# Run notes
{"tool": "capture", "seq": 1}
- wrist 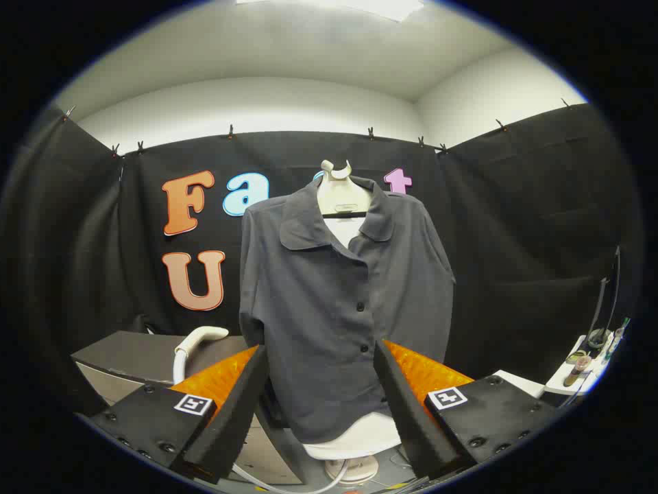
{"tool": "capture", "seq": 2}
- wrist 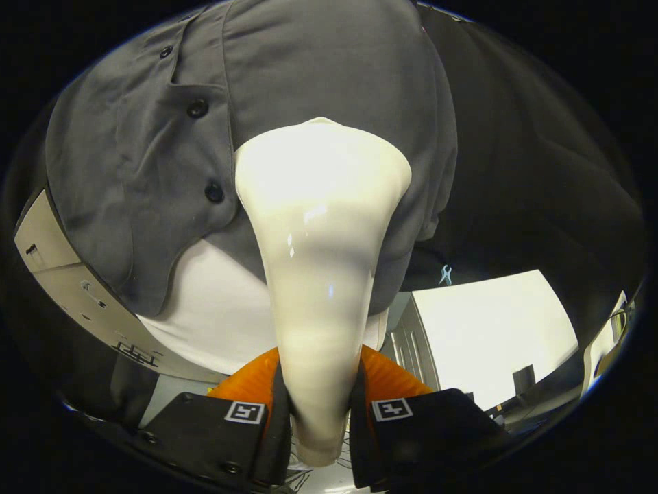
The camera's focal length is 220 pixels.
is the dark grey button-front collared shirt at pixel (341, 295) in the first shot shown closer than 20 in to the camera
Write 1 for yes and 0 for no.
1

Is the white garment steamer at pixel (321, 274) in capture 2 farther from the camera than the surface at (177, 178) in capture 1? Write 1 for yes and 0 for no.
0

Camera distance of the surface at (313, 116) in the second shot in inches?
About 5.4 in

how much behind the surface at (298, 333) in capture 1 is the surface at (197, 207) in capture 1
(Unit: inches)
About 21.0 in

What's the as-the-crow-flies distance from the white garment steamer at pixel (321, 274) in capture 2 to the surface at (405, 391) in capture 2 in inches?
About 3.0 in

